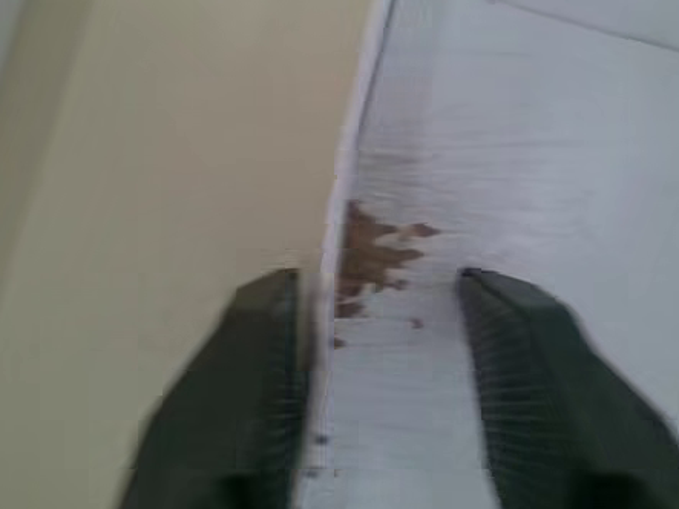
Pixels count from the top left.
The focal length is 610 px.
What's the range from the camera to the spot at pixel (492, 120)? A rough figure will do.
Answer:
Approximately 11 cm.
The spot at pixel (173, 411) — depth? A rough figure will do.
Answer:
Approximately 7 cm.
Is the spot at pixel (59, 88) nearer than 20 cm to the camera or not?
Answer:
Yep.
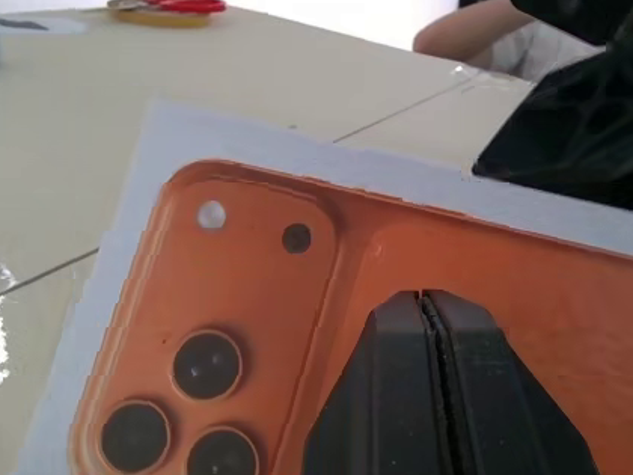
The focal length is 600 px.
What's the range from the camera to the spot at pixel (394, 272)? A rough figure will do.
Answer:
Approximately 12 cm.
The spot at pixel (556, 175) — depth? A rough figure will do.
Answer:
Approximately 13 cm.
Is the spot at pixel (608, 150) nearer than 30 cm to the camera or not?
Answer:
Yep.
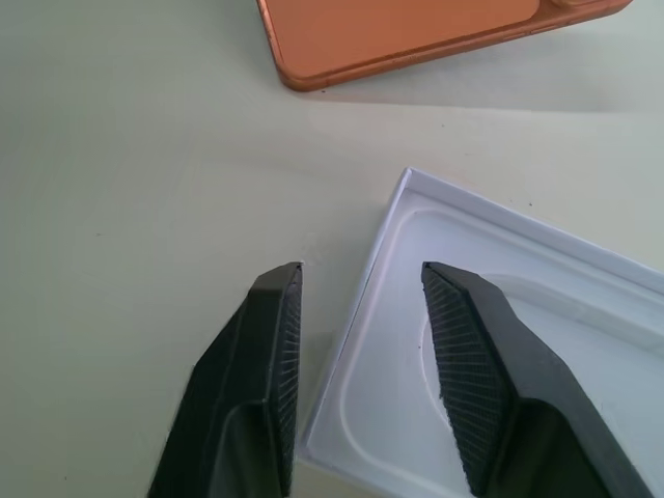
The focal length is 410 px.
What's the range from the camera to the spot at pixel (415, 214)? A rough figure will do.
Answer:
Approximately 15 cm.
The spot at pixel (561, 281) — depth? A rough figure will do.
Answer:
Approximately 14 cm.
Is the spot at pixel (457, 395) nearer than 3.5 cm to the camera or not?
Answer:
Nope.
